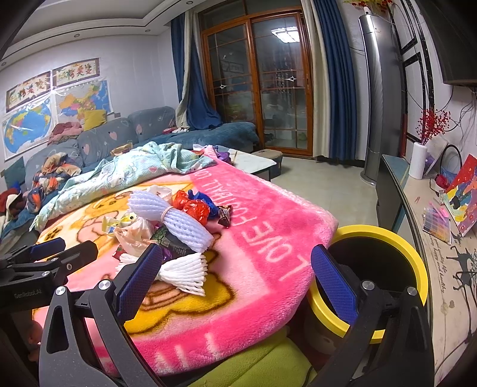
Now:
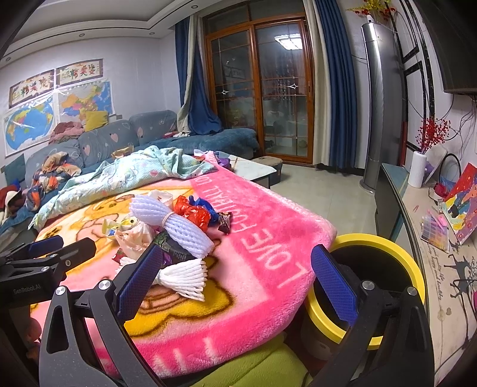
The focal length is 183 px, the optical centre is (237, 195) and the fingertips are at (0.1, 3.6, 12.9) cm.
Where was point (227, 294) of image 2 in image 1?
[228, 288]
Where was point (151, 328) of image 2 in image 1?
[152, 325]
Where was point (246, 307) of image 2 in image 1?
[247, 301]
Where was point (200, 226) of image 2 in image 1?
[199, 220]
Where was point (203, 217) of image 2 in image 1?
[202, 211]
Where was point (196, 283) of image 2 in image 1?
[197, 277]
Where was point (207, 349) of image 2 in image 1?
[209, 345]
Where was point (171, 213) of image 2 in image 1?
[170, 208]
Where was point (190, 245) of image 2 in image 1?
[189, 239]
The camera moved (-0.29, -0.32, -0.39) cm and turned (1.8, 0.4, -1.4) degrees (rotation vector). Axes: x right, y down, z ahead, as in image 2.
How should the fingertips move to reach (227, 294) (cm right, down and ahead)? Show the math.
Match in image 1: (228, 288)
Lens distortion: too large to triangulate
Depth ≈ 22.3 cm
Right of the camera ≈ -1.3 cm
Down from the camera ≈ 13.5 cm
Offset = (right, down, depth) − fingertips = (-1.3, 13.5, 22.3) − (0.1, 3.6, 12.9) = (-1.4, 9.9, 9.4) cm
Between the fingers? no
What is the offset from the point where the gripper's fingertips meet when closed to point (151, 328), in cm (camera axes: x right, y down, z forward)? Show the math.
Match in image 1: (152, 325)
Lens distortion: too large to triangulate
Depth ≈ 16.9 cm
Right of the camera ≈ -11.0 cm
Down from the camera ≈ 17.1 cm
Offset = (right, down, depth) − fingertips = (-11.0, 17.1, 16.9) − (0.1, 3.6, 12.9) = (-11.1, 13.5, 4.0) cm
Between the fingers? no
